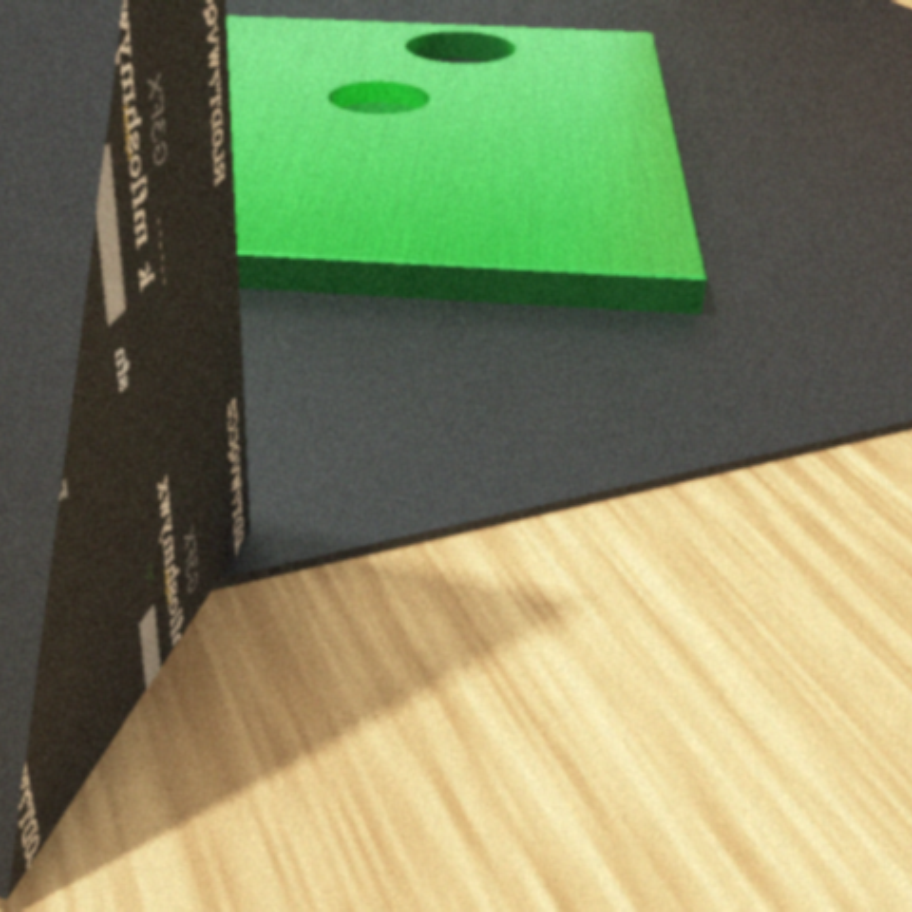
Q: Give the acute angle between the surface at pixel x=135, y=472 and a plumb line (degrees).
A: 0
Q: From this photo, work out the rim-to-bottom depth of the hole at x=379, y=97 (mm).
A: 6
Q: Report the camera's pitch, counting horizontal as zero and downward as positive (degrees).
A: 33
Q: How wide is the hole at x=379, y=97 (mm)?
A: 27
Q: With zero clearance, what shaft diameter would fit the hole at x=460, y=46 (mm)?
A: 33
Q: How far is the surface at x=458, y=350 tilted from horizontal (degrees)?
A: 0
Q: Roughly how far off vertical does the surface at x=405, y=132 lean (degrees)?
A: 90
